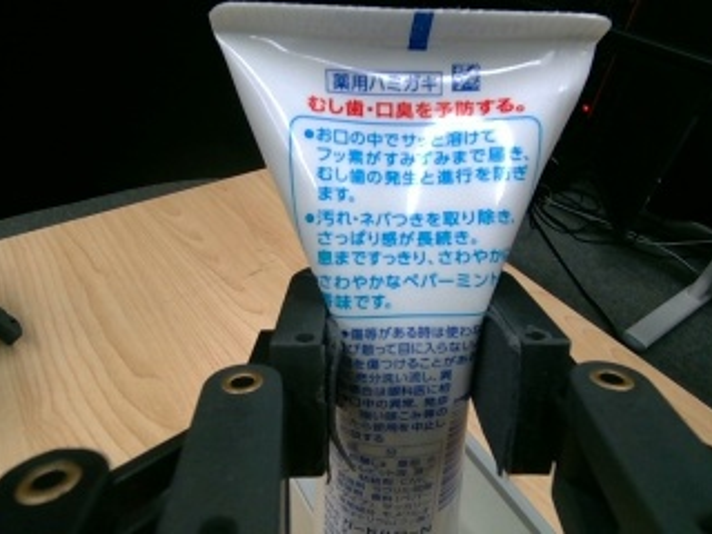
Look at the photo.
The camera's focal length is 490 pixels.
farther from lens, the spot at (684, 143) or the spot at (41, 403) - The spot at (684, 143).
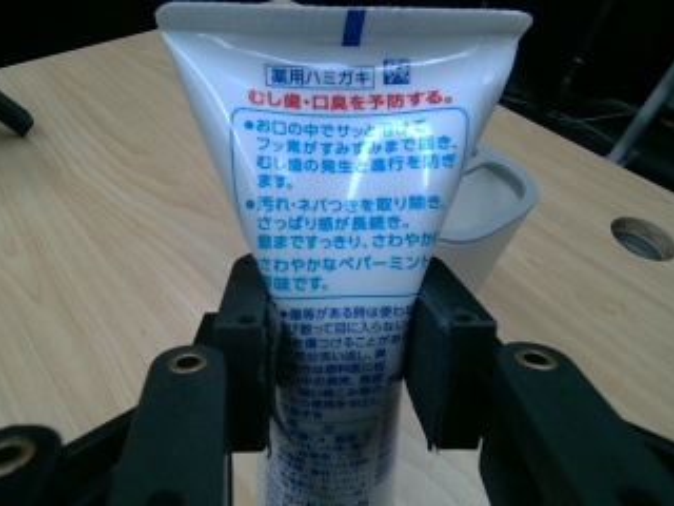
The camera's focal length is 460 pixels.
farther from lens, the spot at (350, 247) or the spot at (536, 106) - The spot at (536, 106).
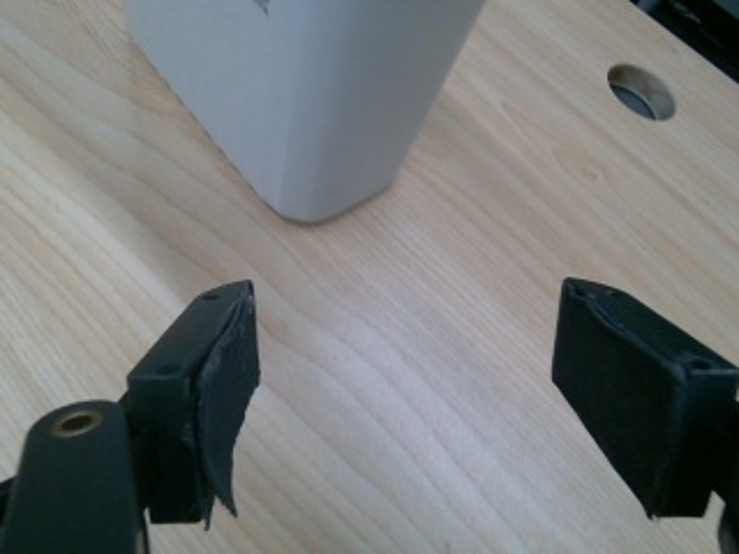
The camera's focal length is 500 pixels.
farther from lens, the spot at (465, 123) or the spot at (165, 130) - The spot at (465, 123).
